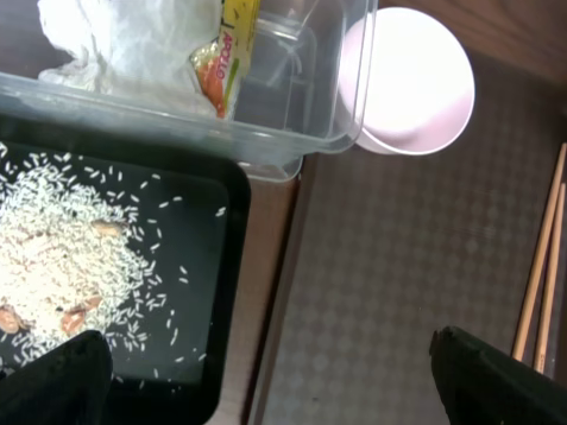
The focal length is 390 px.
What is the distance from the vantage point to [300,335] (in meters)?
0.313

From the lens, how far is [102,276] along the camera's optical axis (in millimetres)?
277

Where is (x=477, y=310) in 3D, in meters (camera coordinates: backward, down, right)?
(-0.359, 0.090, 0.177)

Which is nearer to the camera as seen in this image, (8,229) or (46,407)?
(46,407)

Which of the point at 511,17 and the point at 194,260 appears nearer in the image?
the point at 194,260

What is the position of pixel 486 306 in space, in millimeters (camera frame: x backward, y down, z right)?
(-362, 87, 187)

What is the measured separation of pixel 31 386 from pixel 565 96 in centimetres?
50.6

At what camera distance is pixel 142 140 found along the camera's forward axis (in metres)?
0.277

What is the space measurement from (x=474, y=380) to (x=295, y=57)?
0.302 m

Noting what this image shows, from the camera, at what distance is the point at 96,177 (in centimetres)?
28.2

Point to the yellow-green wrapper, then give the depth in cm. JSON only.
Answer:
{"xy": [224, 52], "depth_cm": 27.7}

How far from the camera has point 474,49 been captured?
0.388 m

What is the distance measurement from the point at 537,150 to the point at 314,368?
31.0 centimetres

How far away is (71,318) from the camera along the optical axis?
0.269m

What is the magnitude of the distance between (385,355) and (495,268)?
5.37 inches

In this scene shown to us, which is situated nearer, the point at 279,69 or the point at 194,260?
the point at 194,260

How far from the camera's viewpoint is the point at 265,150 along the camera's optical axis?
9.94 inches

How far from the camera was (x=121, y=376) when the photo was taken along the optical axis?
0.901ft
